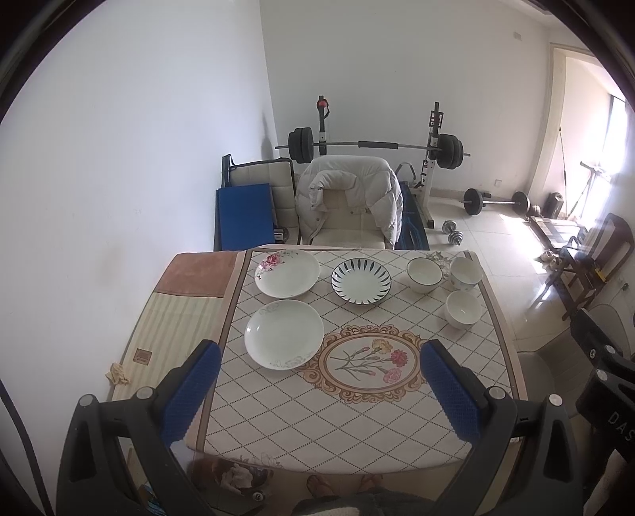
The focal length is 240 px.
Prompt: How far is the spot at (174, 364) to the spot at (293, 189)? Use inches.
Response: 41.3 in

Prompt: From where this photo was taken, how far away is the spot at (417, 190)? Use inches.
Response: 85.7 in

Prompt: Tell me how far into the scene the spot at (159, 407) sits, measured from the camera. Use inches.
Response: 2.5 in

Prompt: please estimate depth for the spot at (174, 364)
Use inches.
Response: 21.9 in

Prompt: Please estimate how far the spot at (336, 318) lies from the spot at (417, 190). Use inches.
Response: 79.2 in

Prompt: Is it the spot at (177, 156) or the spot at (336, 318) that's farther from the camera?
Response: The spot at (177, 156)

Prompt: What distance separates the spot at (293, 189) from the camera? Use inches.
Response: 50.6 in

